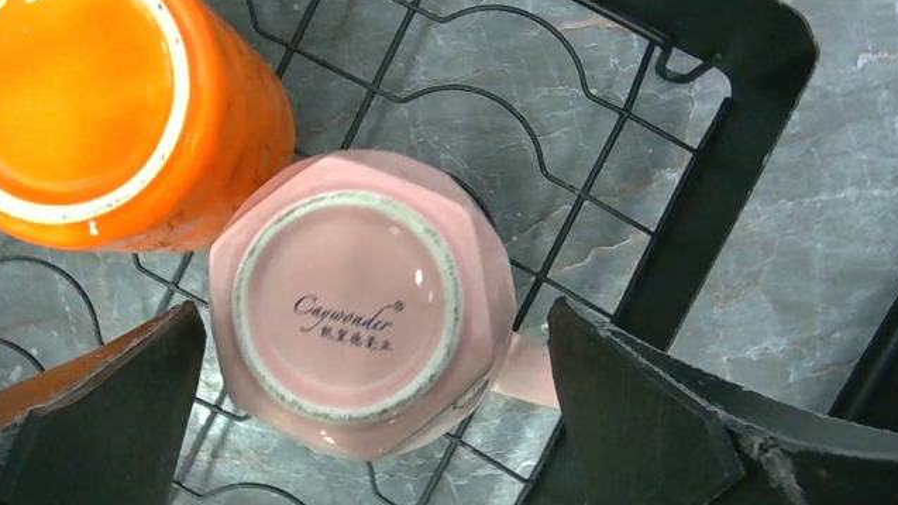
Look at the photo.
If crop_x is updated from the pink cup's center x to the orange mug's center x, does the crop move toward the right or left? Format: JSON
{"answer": "left"}
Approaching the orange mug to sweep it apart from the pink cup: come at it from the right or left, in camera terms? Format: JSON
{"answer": "right"}
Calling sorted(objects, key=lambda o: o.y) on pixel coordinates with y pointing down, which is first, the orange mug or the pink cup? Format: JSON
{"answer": "the orange mug"}
